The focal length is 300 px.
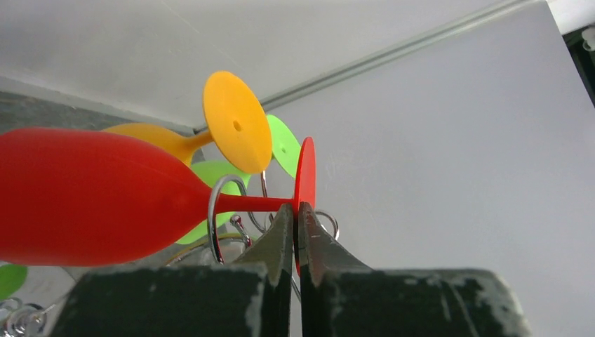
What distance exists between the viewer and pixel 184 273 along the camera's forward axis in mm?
33

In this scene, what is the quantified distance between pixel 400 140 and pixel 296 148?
504 millimetres

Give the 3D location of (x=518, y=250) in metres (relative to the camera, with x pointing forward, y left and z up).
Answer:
(0.703, -0.507, -0.190)

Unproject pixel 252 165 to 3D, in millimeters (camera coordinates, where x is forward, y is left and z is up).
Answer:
(214, 35, 3)

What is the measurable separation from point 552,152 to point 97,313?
893 mm

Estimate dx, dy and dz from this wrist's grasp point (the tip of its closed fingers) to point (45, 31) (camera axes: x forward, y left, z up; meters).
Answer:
(0.219, 0.312, 0.187)

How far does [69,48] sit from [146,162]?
15.66 inches

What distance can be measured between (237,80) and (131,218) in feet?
0.437

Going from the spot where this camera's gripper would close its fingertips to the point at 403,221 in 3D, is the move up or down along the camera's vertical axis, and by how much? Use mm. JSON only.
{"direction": "down", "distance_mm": 112}

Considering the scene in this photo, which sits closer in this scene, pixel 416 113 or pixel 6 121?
pixel 6 121

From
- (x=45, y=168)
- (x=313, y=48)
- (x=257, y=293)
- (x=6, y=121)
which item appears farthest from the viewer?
(x=313, y=48)

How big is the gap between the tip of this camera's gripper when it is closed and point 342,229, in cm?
66.9

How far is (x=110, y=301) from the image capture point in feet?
0.102

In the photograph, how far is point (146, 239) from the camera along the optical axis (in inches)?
5.34

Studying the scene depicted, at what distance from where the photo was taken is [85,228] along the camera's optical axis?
125mm

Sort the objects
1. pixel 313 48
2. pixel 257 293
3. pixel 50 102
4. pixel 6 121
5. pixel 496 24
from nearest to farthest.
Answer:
pixel 257 293 < pixel 6 121 < pixel 50 102 < pixel 313 48 < pixel 496 24

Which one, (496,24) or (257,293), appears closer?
(257,293)

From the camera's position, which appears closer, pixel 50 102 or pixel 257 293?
pixel 257 293

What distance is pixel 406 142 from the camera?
0.764 m

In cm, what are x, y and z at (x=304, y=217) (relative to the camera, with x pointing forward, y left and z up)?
(11.6, -0.1, -1.8)

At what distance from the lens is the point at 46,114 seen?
17.23 inches

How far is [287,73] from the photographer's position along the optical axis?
71.6 centimetres

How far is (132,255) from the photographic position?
13.8cm

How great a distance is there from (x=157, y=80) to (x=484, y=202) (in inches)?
30.02

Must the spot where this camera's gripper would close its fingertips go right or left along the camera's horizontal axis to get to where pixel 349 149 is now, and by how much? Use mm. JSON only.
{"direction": "right", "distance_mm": 124}

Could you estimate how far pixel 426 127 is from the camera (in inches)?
29.69

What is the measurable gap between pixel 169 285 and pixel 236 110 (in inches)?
7.74
